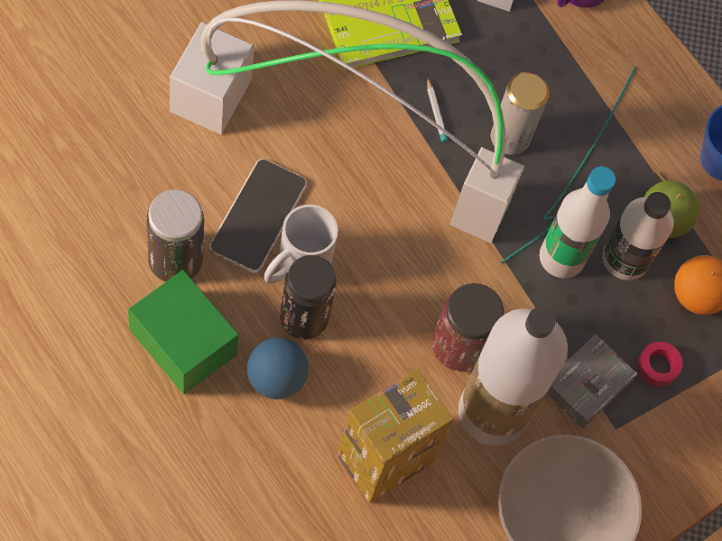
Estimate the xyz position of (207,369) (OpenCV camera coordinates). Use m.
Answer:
(-0.184, 0.118, 2.130)

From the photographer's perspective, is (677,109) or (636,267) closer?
(636,267)

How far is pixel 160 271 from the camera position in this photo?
7.132 ft

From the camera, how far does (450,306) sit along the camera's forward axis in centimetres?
209.1

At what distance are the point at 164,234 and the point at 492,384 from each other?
16.53 inches

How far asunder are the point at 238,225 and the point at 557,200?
413 mm

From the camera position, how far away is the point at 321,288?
6.799 feet

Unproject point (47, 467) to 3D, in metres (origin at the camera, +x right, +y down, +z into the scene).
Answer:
(-0.370, 0.233, 2.097)

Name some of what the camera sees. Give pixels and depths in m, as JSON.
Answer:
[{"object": "jar", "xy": [308, 297], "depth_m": 2.067}, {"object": "bottle", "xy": [578, 225], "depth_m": 2.122}]

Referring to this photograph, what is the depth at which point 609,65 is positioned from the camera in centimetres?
238.3

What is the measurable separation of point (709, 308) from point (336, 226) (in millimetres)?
479

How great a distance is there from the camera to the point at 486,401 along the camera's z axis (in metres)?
2.04

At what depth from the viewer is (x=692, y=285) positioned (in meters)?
2.20

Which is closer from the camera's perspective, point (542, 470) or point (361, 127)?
point (542, 470)

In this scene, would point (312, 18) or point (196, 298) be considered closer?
point (196, 298)

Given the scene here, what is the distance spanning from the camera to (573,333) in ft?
7.31

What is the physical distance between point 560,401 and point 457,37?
1.706ft

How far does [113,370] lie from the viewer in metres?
2.15
